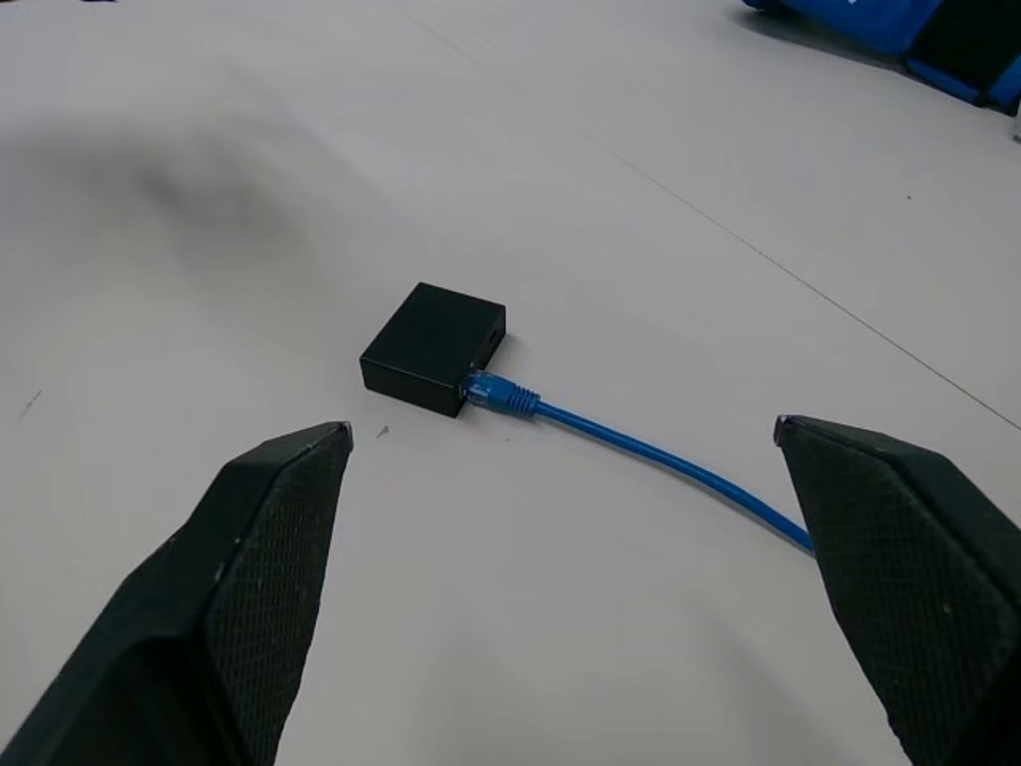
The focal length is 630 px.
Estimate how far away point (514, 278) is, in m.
0.30
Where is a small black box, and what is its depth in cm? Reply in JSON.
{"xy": [444, 334], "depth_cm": 25.1}
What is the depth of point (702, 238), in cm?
33.9
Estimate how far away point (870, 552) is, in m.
0.08
